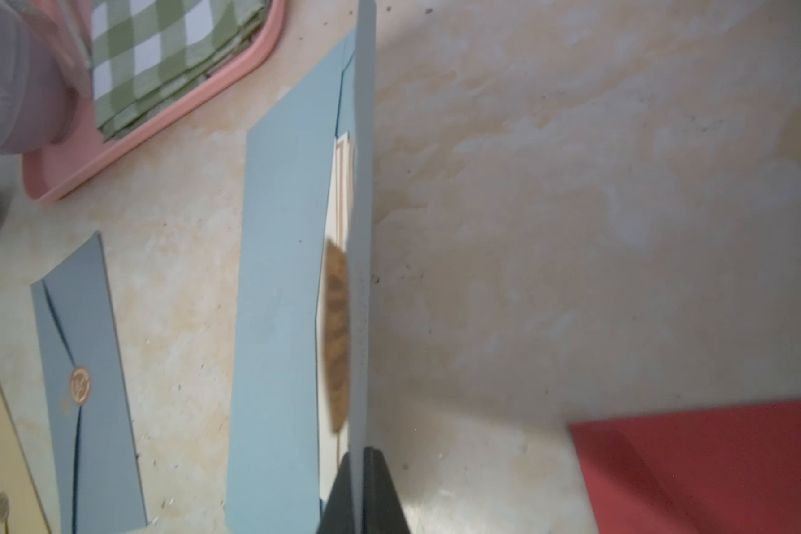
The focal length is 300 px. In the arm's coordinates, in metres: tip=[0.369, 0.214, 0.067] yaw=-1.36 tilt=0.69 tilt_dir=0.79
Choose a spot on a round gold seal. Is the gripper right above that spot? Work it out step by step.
Round gold seal: at (79, 384)
Going straight down, the gripper lands at: (411, 412)
Gap right in the image ≈ -0.279 m
Gap up in the image ≈ -0.013 m (measured parallel to the ground, though from here the point appears above the landing spot)
Image right, in the arm's axes = (cos(yaw), sin(yaw)) = (cos(-1.36), sin(-1.36)) = (0.209, -0.978)
Image up, in the arm's axes = (-sin(yaw), cos(yaw)) = (0.978, 0.209)
Move = gap right · image right + gap up · image up = -0.279 · (0.209, -0.978) + (-0.013) · (0.978, 0.209) = (-0.071, 0.270) m
Goal = tip + move = (0.369, 0.214) + (-0.071, 0.270) = (0.298, 0.484) m
Length of the move = √((-0.071)² + 0.270²) = 0.279 m
Lined up (within 0.02 m)? 0.279 ≥ 0.02, so no
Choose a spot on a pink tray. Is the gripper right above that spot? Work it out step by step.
Pink tray: at (58, 167)
Going straight down, the gripper lands at: (411, 412)
Gap right in the image ≈ -0.317 m
Gap up in the image ≈ 0.163 m
Image right, in the arm's axes = (cos(yaw), sin(yaw)) = (cos(-1.36), sin(-1.36)) = (0.209, -0.978)
Image up, in the arm's axes = (-sin(yaw), cos(yaw)) = (0.978, 0.209)
Move = gap right · image right + gap up · image up = -0.317 · (0.209, -0.978) + 0.163 · (0.978, 0.209) = (0.093, 0.344) m
Goal = tip + move = (0.369, 0.214) + (0.093, 0.344) = (0.462, 0.558) m
Length of the move = √(0.093² + 0.344²) = 0.356 m
Lined up (within 0.02 m)? 0.356 ≥ 0.02, so no
